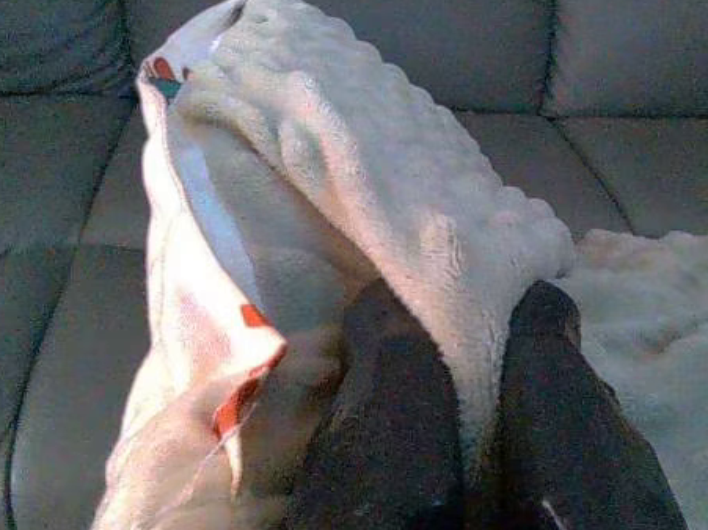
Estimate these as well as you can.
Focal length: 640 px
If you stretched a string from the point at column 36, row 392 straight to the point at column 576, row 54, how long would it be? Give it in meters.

0.747

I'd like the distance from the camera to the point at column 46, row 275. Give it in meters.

0.572

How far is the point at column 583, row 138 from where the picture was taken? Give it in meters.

0.816

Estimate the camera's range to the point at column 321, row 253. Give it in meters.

0.104

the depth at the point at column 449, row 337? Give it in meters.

0.072

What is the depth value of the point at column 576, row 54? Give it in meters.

0.843

